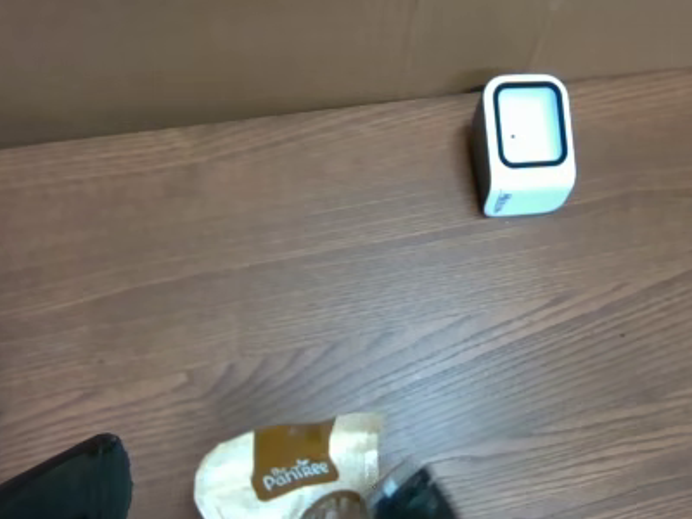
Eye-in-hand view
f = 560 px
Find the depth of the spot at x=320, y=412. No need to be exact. I'd say 509 mm.
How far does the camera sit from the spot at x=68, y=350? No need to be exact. Somewhere near 526 mm.
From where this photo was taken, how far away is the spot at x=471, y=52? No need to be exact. That's 586 mm.
